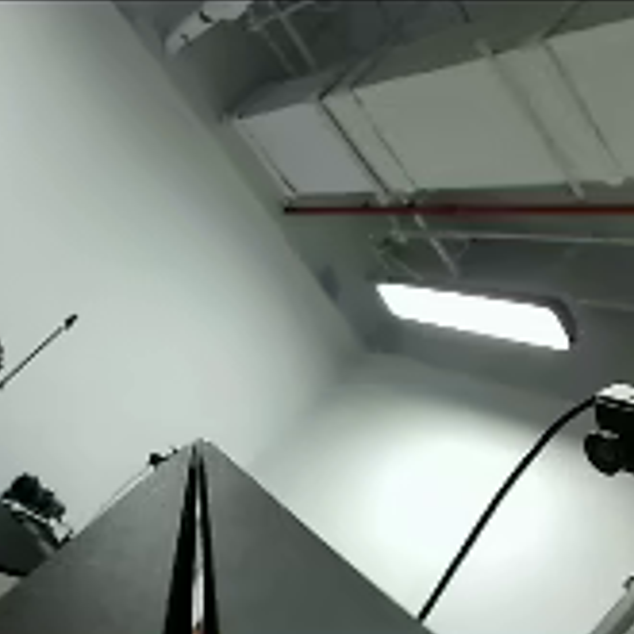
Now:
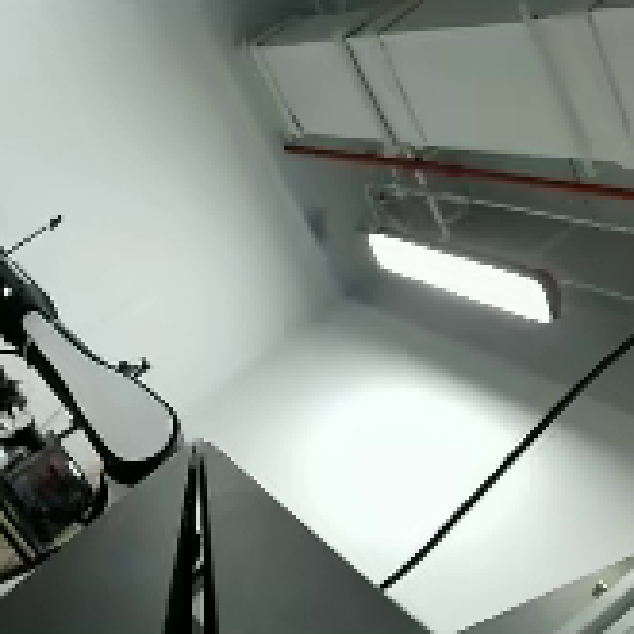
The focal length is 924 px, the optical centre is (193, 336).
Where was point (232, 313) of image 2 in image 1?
[258, 381]
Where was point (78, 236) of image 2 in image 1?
[96, 333]
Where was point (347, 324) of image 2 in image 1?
[373, 375]
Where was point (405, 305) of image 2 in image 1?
[427, 347]
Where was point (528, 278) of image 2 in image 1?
[540, 306]
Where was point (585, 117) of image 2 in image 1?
[563, 143]
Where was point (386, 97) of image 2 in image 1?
[369, 152]
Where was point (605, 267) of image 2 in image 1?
[616, 280]
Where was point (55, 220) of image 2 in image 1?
[70, 320]
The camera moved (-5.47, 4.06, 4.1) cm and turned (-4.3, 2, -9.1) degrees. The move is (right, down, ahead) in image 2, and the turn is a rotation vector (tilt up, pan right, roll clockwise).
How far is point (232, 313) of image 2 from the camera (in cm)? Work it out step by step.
Same point in image 1: (258, 381)
Lens distortion: small
Without the rotation = (258, 381) rotated by (4.3, -2, 9.1) degrees = (223, 319)
Disparity in x = 223 - 232 = -9 px, too small to triangulate
Depth ~ 525.3 cm
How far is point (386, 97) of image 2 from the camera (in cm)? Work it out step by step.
Same point in image 1: (369, 152)
Lens distortion: small
Without the rotation = (369, 152) rotated by (4.3, -2, 9.1) degrees = (371, 109)
Disparity in x = 371 - 386 = -15 px
Pixels from centre = 371 - 193 = 178 px
Depth = (focal length * move right - pixels from centre * move ahead) / disparity = (924 * (-5.47) - 178 * 4.1) / (-15) = (-5054.28 - 729.8) / (-15) = -5784.08 / (-15) = 385.6 cm
